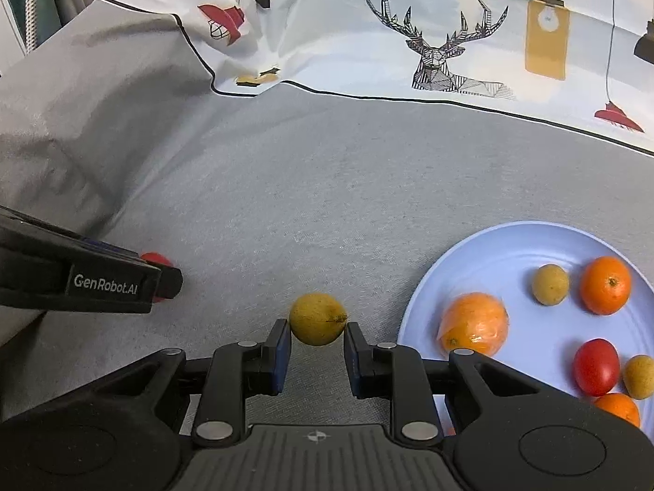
**To slide the red tomato located at column 596, row 367 away from the small yellow fruit located at column 317, row 314, which way do I push it, right or left, from the camera's view?
[1] right
[2] left**
1

**If I poke the right side of the red tomato located at column 596, row 367, as seen in the image, does it move closer to the small yellow fruit located at column 317, row 314?
[1] no
[2] yes**
2

